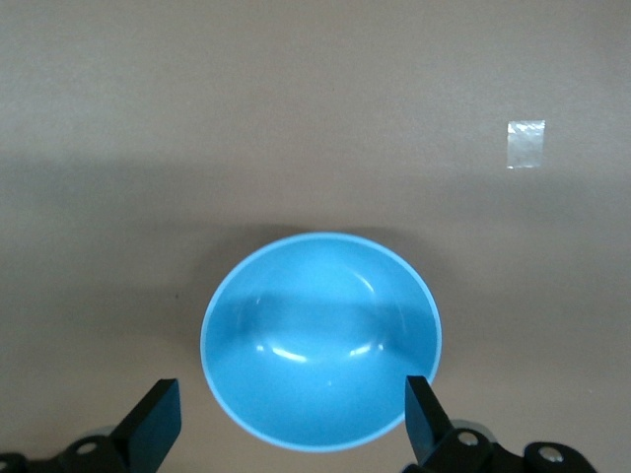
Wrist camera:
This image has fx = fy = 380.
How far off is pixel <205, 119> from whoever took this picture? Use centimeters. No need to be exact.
Approximately 23 centimeters.
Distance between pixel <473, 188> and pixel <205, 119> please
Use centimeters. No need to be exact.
Approximately 18 centimeters.
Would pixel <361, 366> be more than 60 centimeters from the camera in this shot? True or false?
False.
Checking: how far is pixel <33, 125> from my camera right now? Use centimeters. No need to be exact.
Approximately 23 centimeters.
